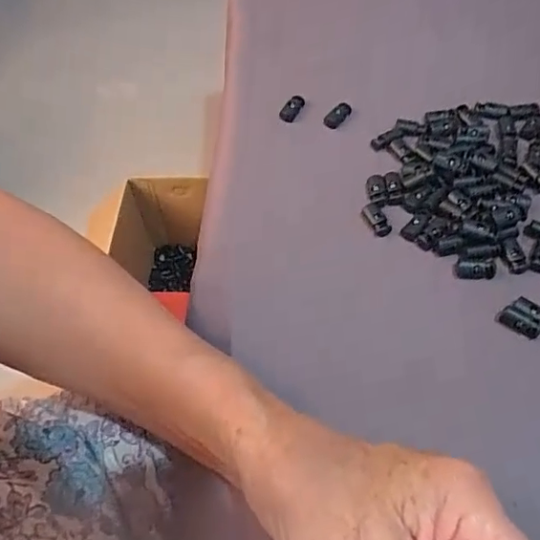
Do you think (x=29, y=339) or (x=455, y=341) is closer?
(x=29, y=339)

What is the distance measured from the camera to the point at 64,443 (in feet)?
1.00

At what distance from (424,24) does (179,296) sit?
44.4 cm

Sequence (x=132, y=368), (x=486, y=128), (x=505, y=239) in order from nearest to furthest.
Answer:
(x=132, y=368), (x=505, y=239), (x=486, y=128)

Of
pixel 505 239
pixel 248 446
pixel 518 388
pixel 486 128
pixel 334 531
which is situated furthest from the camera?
pixel 518 388

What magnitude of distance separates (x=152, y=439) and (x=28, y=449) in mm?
67

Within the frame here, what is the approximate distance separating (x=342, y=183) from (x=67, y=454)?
255 mm

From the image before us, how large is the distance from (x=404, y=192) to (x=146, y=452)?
22.0cm

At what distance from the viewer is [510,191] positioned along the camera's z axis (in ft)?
1.09

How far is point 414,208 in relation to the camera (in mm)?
336

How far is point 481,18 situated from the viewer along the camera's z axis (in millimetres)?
607

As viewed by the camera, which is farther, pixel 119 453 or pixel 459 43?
pixel 459 43

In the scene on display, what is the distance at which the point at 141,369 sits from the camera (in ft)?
0.80

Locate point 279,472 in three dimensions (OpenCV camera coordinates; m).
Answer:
(0.004, 0.075, 0.202)

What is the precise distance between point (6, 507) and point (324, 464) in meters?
0.15

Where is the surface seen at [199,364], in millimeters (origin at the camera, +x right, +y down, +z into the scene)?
(-30, 40, 232)

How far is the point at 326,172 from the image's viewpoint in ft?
1.31

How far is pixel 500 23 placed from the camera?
2.017 feet

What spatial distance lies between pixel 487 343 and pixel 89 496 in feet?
1.06

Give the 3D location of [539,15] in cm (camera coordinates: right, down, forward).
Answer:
(30.2, -28.4, 61.5)

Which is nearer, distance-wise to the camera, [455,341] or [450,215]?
[450,215]

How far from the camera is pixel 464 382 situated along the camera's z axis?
474 millimetres

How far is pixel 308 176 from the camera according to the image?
39.6cm
